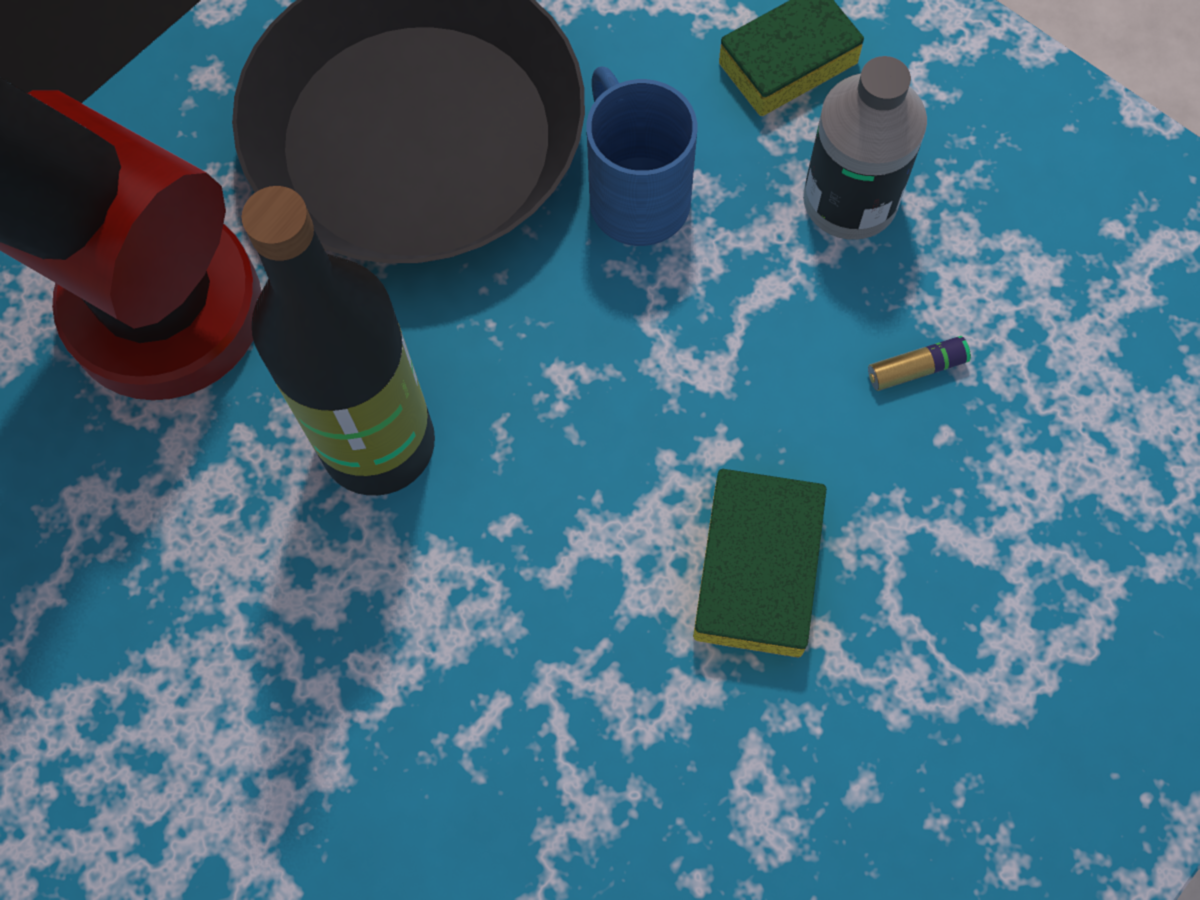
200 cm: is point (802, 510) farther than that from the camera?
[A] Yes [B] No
B
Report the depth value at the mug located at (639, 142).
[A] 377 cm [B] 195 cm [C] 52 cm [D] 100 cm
D
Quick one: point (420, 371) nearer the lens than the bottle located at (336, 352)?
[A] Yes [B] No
B
